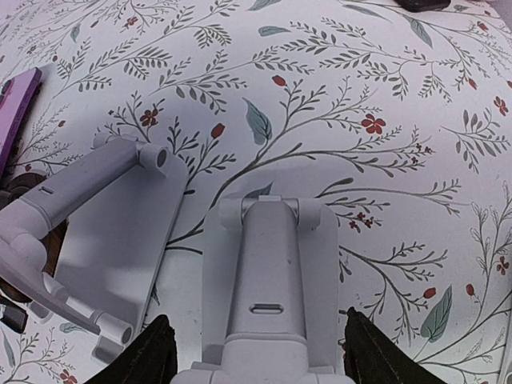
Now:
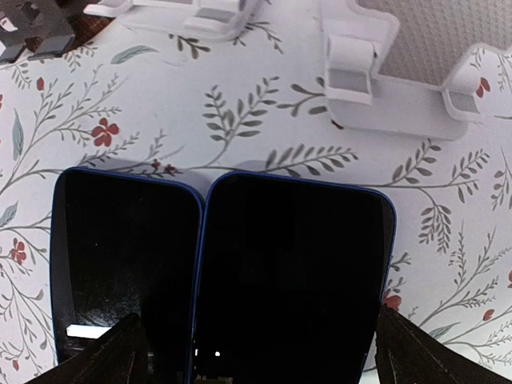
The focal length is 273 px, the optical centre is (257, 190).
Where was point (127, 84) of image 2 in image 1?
[74, 352]
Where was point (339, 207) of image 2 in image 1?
out of view
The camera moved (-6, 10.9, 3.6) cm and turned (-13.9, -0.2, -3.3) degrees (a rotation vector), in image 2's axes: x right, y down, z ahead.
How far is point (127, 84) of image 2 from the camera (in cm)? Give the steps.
Same point in image 1: (74, 352)
Lens distortion: too large to triangulate
Depth ≈ 10.7 cm
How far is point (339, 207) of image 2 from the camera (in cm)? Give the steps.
Same point in image 1: out of view, so can't triangulate
Depth ≈ 9.6 cm
